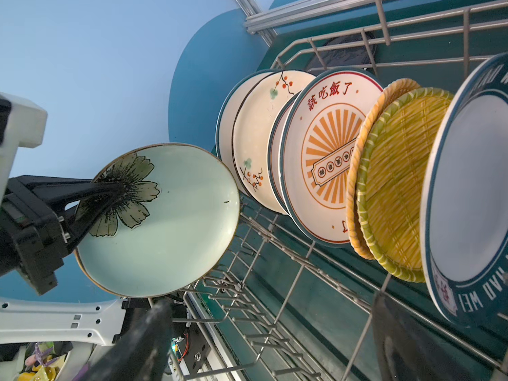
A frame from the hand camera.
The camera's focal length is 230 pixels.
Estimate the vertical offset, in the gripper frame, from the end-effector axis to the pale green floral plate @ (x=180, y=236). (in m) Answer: Down 0.121 meters
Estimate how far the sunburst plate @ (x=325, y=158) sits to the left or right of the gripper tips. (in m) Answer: Right 0.076 meters
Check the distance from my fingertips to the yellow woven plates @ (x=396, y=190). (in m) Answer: 0.190 meters
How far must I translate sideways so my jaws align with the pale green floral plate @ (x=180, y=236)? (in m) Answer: Left 0.114 meters
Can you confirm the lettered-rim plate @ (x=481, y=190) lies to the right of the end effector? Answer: Yes
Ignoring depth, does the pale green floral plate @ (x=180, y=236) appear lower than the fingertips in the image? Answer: No
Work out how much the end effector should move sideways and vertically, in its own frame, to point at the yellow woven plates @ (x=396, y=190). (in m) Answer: Right 0.132 meters and down 0.024 meters
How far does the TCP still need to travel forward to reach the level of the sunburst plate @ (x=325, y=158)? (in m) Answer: 0.196 meters
